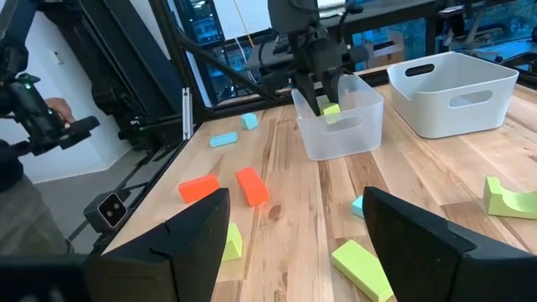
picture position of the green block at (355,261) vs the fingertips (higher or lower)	lower
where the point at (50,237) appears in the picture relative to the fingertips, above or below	below
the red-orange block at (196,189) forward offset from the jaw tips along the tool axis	294mm
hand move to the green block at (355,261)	67mm to the right, 135mm down and 112mm forward
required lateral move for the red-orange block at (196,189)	left
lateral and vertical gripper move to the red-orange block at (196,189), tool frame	137mm to the left and 156mm down
